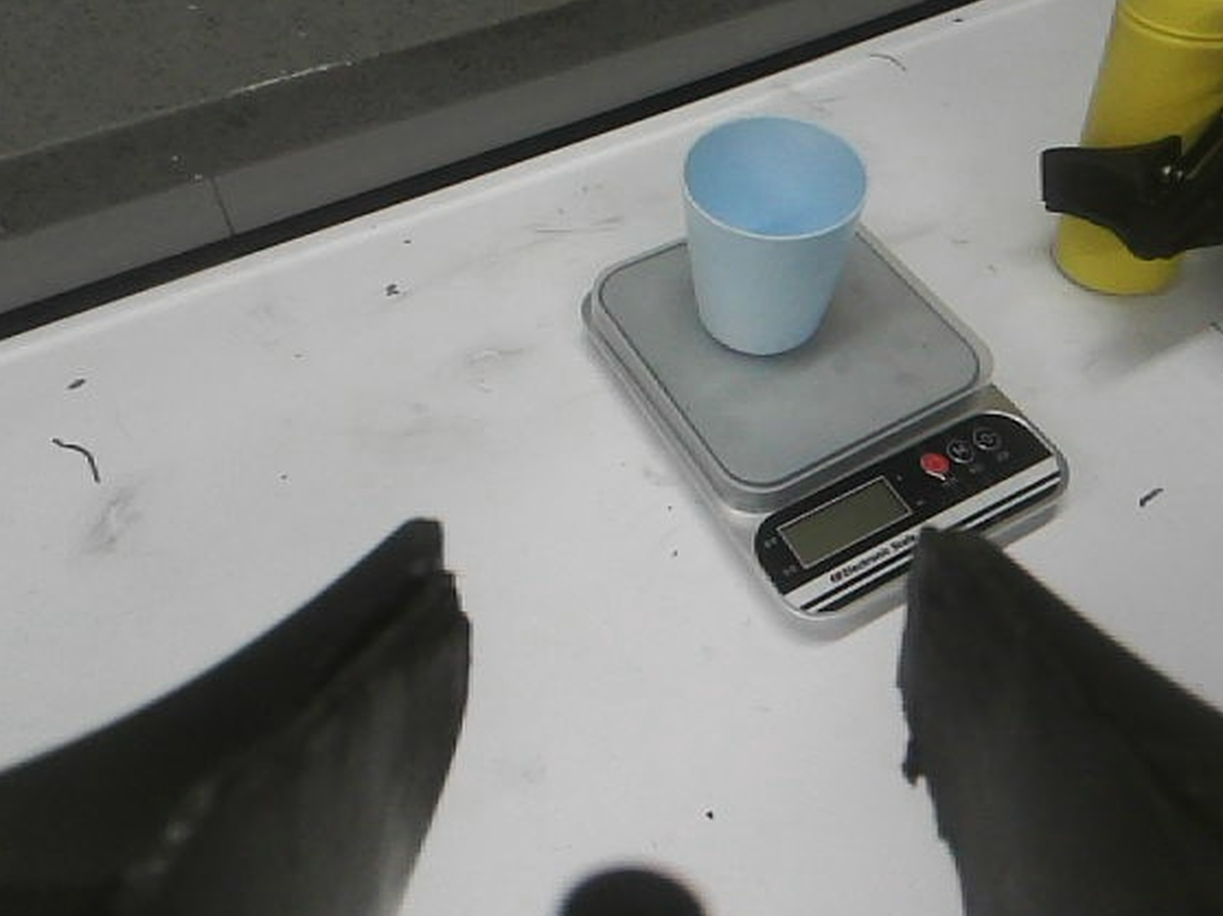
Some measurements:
Q1. To crop this photo so the bottle @ (1180, 51) stays in but the cup is cut off, which side should I trim from, left or right?
A1. left

Q2. With x set to the cup's center column, would img[:, x:] contain the bottle @ (1180, 51)'s center?
A2. yes

